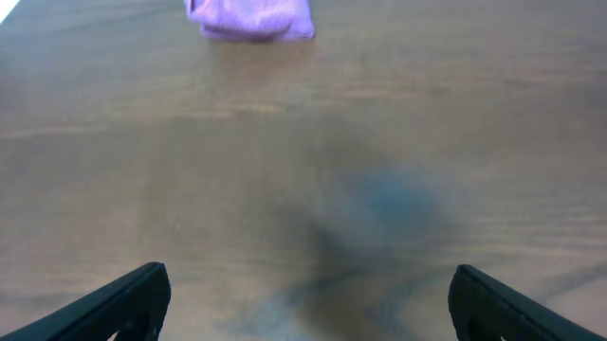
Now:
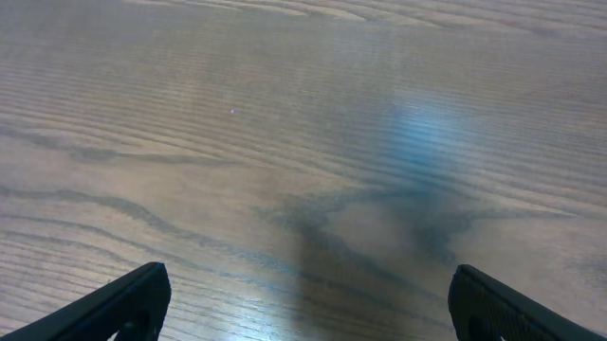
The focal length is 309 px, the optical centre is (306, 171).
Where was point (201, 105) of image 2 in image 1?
[148, 225]
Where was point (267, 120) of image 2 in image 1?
[213, 228]
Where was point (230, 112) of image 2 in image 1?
[177, 226]
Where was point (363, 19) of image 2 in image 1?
[284, 110]
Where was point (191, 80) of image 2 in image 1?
[135, 202]
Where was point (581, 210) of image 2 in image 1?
[501, 254]
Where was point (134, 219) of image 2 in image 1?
out of view
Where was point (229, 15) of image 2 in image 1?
[162, 129]
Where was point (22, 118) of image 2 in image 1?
out of view
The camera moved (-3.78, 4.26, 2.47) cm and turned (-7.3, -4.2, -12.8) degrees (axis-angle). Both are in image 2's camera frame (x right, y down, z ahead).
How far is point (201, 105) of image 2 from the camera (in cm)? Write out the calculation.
Same point in image 1: (148, 225)
Lens distortion: small
With the camera's turn undone = (148, 225) rotated by (7.3, 4.2, 12.8) degrees = (173, 152)
Shift in y = 152 - 105 = 47 px
Pixels from centre = 152 - 171 = -19 px
Depth = (focal length · move down - pixels from centre · move ahead) / shift = (309 · 4.26 - (-19) · 2.47) / 47 = (1316.34 - (-46.93)) / 47 = 1363.27 / 47 = 29.0 cm
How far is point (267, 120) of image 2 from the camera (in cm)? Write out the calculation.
Same point in image 1: (213, 228)
Lens distortion: small
With the camera's turn undone = (213, 228) rotated by (7.3, 4.2, 12.8) degrees = (232, 169)
Shift in y = 169 - 120 = 49 px
Pixels from centre = 169 - 171 = -2 px
Depth = (focal length · move down - pixels from centre · move ahead) / shift = (309 · 4.26 - (-2) · 2.47) / 49 = (1316.34 - (-4.94)) / 49 = 1321.28 / 49 = 27.0 cm
